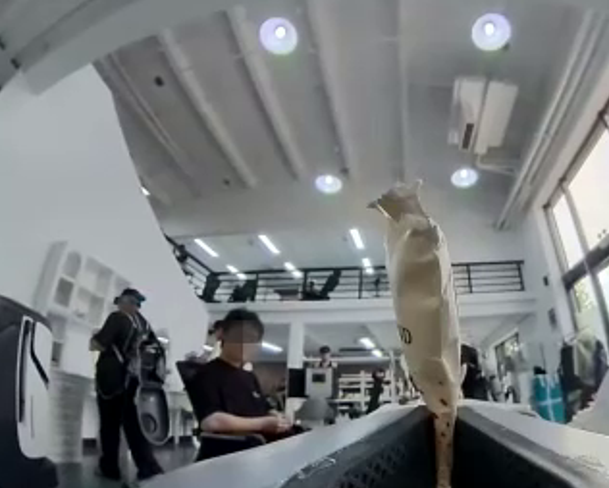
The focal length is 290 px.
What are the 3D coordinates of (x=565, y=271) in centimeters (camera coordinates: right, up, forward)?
(453.1, -44.1, 374.1)

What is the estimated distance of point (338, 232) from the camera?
6651 mm

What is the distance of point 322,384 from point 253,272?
4.084 metres

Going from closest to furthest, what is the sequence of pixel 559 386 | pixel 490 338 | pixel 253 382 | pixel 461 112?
1. pixel 253 382
2. pixel 559 386
3. pixel 461 112
4. pixel 490 338

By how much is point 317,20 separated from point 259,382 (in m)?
4.890

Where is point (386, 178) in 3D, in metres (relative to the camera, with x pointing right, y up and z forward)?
(1.878, 1.614, 6.850)

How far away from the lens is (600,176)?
2.783 meters

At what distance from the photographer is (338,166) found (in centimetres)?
709.1

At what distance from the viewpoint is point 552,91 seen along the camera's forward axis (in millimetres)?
3265

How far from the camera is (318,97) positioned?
5.670 metres

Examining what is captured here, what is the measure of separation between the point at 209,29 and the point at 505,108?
205.38 inches

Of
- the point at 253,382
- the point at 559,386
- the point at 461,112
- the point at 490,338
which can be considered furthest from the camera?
the point at 490,338

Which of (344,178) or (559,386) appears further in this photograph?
(344,178)

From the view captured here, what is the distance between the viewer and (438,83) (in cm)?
448.4

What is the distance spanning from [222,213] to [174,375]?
4.485 metres

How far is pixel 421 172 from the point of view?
246.84 inches

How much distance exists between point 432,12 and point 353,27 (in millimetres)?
1286

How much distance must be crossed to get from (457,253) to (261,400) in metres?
5.421

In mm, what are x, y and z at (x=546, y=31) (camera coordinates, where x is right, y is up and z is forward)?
(3193, 3420, 2840)

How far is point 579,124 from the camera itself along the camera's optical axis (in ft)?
9.355

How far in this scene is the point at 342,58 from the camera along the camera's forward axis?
4.779m

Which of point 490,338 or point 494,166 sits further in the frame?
point 490,338

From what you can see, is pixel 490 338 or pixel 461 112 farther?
pixel 490 338
